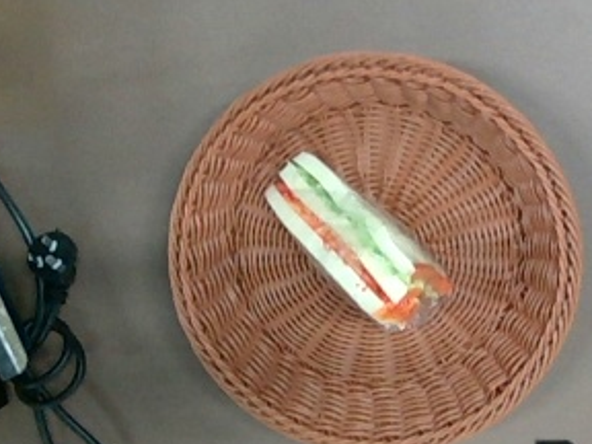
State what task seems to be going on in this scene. A sandwich seems to be being placed into or picked up from a basket.
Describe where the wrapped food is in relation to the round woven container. The wrapped sandwich is inside the round wicker basket.
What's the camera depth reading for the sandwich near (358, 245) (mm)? 533 millimetres
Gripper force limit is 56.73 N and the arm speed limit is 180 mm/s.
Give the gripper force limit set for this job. 56.73 N
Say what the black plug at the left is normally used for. Connecting a device to electrical power.
